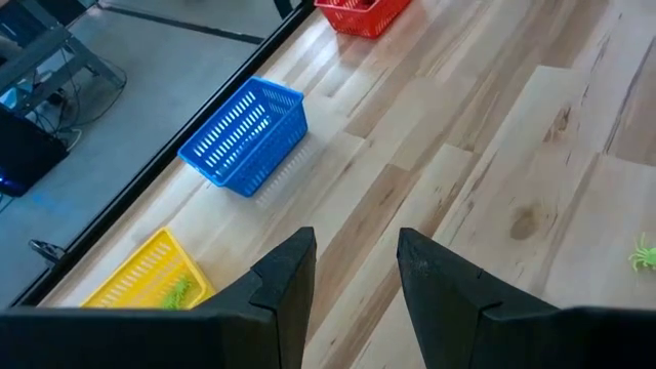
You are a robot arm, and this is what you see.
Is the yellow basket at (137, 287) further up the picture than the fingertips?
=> No.
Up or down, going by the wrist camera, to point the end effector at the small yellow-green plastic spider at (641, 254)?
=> Down.
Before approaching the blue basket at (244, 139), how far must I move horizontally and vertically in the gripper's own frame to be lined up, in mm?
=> Left by 138 millimetres, then down by 47 millimetres.
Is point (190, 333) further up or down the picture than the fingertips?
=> Down.
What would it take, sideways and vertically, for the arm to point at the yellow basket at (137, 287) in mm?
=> Left by 230 millimetres, then down by 180 millimetres.
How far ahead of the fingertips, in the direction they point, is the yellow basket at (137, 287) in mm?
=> 216 millimetres.
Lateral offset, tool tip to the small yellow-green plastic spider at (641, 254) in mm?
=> Right by 232 millimetres.
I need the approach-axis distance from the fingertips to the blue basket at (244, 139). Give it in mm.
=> 388 millimetres.
